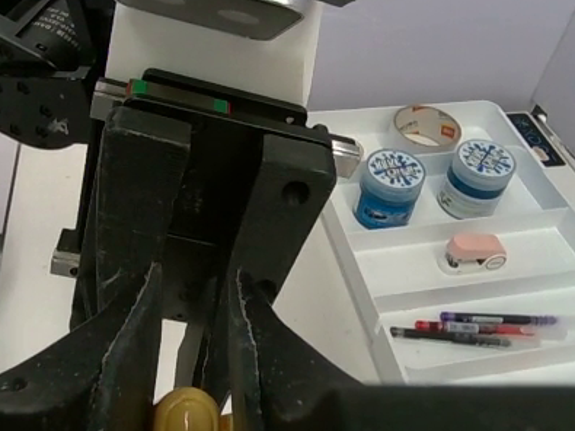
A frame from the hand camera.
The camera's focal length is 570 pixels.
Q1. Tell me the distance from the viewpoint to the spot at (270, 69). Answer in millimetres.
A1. 150 millimetres

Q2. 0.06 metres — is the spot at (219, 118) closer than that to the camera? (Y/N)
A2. N

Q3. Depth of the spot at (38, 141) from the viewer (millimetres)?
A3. 245 millimetres

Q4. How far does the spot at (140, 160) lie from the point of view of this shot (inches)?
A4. 5.2 inches

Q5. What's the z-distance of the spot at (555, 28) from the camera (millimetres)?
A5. 809 millimetres

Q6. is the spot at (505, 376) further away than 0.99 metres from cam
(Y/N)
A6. N

